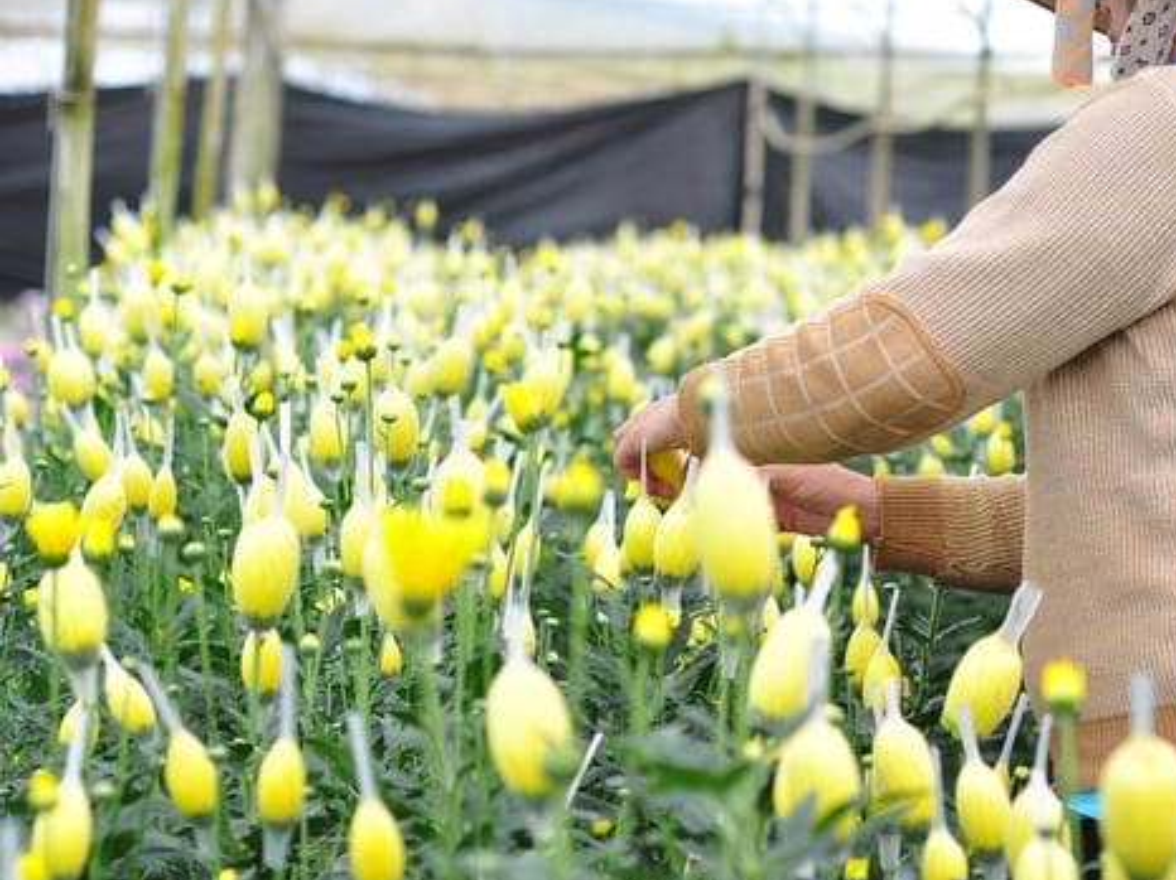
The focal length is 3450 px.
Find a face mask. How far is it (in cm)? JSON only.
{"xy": [1152, 18], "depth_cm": 288.1}
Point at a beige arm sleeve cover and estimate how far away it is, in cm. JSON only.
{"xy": [831, 387], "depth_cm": 266.6}
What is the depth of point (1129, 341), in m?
2.716
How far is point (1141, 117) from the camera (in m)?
2.678
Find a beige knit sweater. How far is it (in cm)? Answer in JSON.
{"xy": [1152, 402], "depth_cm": 271.5}
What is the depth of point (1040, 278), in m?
2.636
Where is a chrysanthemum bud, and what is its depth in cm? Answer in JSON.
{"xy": [733, 520], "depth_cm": 207.6}
